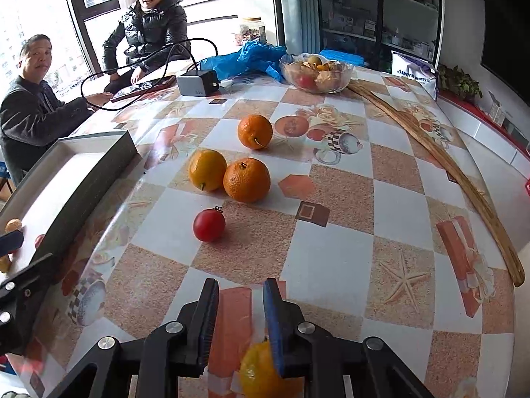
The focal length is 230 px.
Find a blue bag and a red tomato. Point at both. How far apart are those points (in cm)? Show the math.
Blue bag: pixel (255, 57), depth ≈ 33.7 cm
Red tomato: pixel (208, 223), depth ≈ 15.8 cm
Offset in the image plane ≈ 32.3 cm
Depth offset = 33.7 - 15.8 = 17.9 cm
Straight-line distance = √(offset in the image plane² + depth offset²) = √(32.3² + 17.9²) = 36.9 cm
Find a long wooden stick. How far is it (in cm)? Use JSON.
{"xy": [421, 136], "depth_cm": 20.6}
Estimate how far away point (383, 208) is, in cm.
16.6
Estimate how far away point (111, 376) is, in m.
0.048
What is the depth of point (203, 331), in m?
0.075
